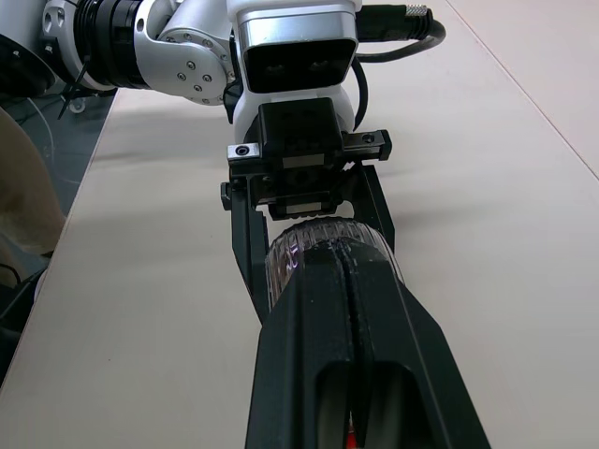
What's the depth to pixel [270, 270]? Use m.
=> roughly 0.122 meters
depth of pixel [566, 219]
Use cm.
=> roughly 24.1 centimeters
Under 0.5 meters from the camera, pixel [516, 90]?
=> yes
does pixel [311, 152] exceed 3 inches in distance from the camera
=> yes
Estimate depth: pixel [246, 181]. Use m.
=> roughly 0.175 meters
